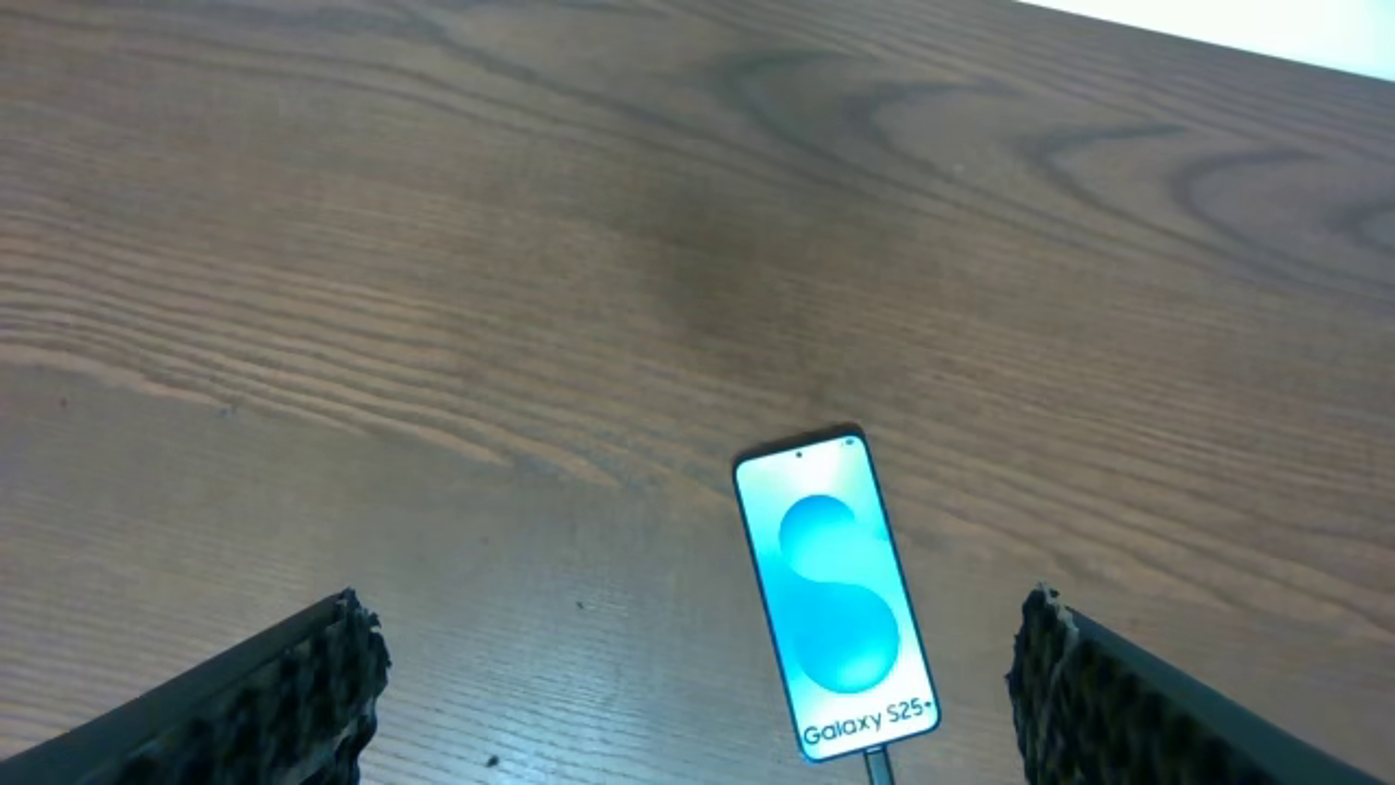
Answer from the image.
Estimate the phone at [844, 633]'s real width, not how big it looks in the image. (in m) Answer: 0.073
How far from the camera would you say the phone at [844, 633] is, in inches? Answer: 14.3
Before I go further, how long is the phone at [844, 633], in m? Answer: 0.164
